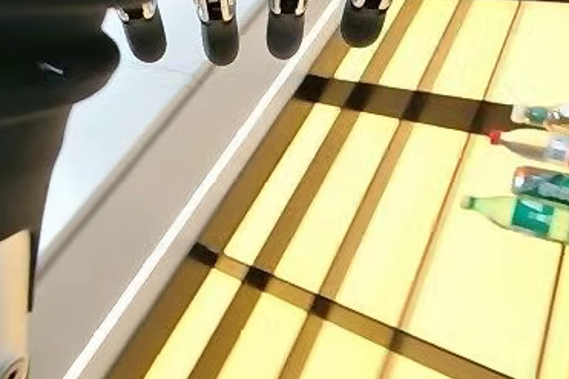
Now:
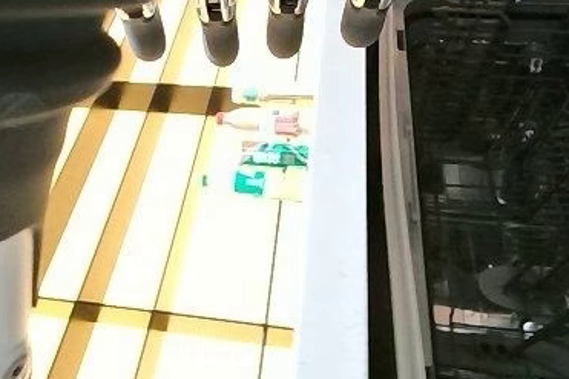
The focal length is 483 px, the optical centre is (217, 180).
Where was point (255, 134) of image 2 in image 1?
[539, 160]
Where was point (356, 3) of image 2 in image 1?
on the gripper
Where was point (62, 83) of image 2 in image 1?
on the gripper
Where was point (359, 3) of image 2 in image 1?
on the gripper
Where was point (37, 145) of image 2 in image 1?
on the gripper
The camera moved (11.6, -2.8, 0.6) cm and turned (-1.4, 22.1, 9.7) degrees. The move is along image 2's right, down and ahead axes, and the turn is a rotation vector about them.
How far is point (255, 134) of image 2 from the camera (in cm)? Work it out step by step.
Same point in image 1: (539, 160)
Lens distortion: small
Corrected for the turn = (539, 160) rotated by (1.4, -22.1, -9.7) degrees = (310, 120)
Shift in x = 310 - 255 = 55 px
Pixels from centre = 310 - 217 = 93 px
Depth = (focal length * move right - pixels from centre * move ahead) / shift = (483 * 11.6 - 93 * 0.6) / 55 = (5602.8 - 55.8) / 55 = 5547 / 55 = 100.9 cm
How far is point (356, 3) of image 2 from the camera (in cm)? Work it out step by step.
Same point in image 1: it moves with the camera, so can't triangulate
Depth by eye ≈ 15.2 cm
